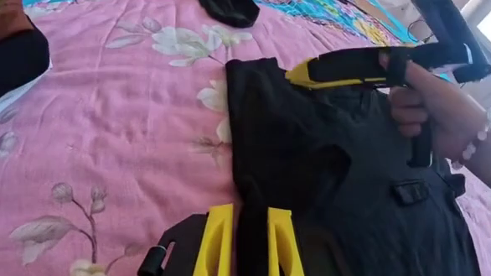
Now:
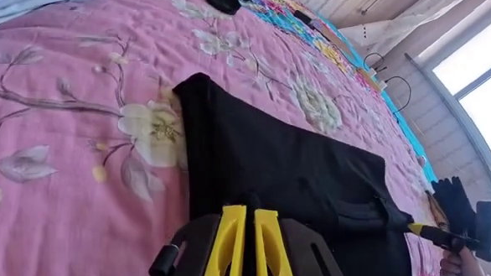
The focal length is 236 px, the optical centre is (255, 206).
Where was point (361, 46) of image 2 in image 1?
[395, 7]
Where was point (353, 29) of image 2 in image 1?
out of view
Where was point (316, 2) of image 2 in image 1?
out of view
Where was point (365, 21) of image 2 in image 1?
out of view
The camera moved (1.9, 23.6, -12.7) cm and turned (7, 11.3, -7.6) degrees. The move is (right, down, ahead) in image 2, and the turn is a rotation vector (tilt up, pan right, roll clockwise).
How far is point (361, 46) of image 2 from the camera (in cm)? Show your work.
Same point in image 1: (395, 7)
Lens distortion: too large to triangulate
Depth ≈ 172.1 cm
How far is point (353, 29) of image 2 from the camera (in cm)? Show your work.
Same point in image 1: out of view, so can't triangulate
Depth ≈ 159.8 cm
